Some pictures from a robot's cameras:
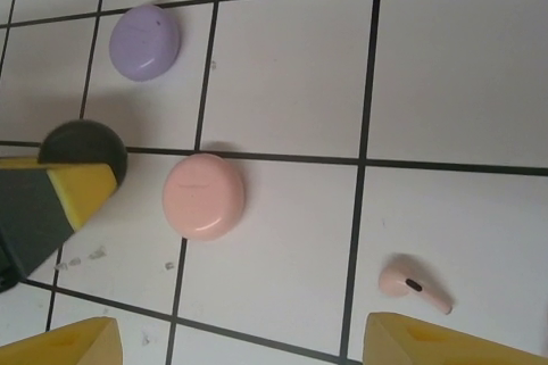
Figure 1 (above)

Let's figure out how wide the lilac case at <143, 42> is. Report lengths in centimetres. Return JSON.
{"value_cm": 4.9}

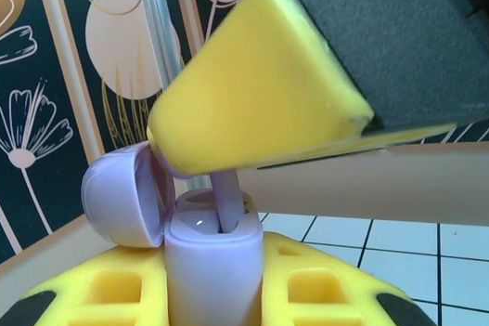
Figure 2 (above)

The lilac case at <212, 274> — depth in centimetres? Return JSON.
{"value_cm": 6.6}

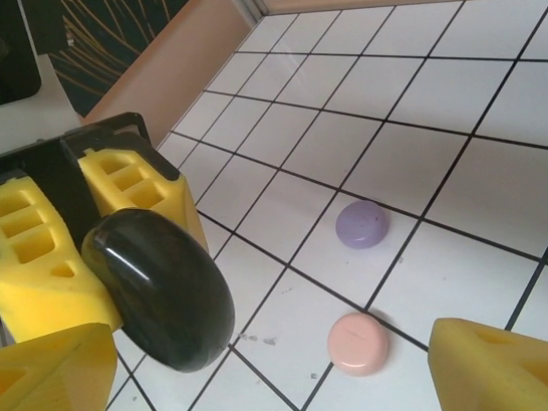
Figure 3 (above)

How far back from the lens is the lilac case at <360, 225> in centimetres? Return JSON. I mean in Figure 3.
{"value_cm": 37.3}

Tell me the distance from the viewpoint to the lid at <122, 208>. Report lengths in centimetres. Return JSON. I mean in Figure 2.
{"value_cm": 7.1}

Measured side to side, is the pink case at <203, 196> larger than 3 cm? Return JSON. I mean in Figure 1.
{"value": true}

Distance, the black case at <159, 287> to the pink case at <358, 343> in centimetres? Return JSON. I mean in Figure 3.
{"value_cm": 26.1}

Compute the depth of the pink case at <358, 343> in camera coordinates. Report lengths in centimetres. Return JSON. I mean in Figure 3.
{"value_cm": 31.4}

